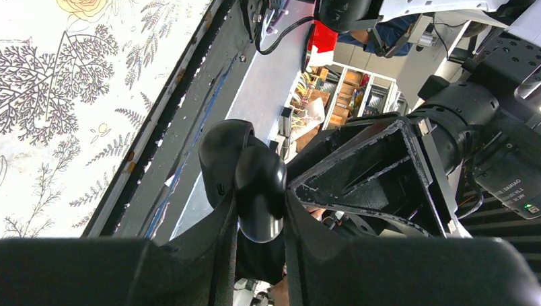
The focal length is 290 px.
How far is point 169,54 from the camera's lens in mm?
247

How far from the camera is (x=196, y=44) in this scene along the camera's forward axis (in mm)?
284

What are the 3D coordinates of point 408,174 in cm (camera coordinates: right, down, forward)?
(8.9, 1.4, 18.8)

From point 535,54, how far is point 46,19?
36.8 centimetres

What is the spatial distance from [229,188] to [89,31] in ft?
0.411

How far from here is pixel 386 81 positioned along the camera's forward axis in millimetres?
4335

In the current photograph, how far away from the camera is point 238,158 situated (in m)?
0.129

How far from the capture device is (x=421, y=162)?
0.184 meters

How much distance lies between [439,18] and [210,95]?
85.0 cm

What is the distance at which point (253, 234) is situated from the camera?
0.141 m

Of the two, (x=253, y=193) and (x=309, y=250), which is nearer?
(x=309, y=250)

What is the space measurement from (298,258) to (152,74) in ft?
0.678

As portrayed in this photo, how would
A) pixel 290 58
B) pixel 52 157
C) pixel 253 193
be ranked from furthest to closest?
1. pixel 290 58
2. pixel 52 157
3. pixel 253 193

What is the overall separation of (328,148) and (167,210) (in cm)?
21.4

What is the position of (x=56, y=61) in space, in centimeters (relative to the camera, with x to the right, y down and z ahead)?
(-11.5, -4.9, 15.3)

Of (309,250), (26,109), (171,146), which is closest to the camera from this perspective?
(309,250)

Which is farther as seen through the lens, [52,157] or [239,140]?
[52,157]

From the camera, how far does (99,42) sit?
0.573ft

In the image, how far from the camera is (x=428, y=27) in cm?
89.8

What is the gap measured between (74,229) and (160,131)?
109 millimetres

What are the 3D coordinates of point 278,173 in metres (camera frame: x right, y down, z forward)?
(0.004, 0.009, 0.125)

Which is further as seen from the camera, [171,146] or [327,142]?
[171,146]

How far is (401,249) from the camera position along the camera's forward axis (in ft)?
0.111
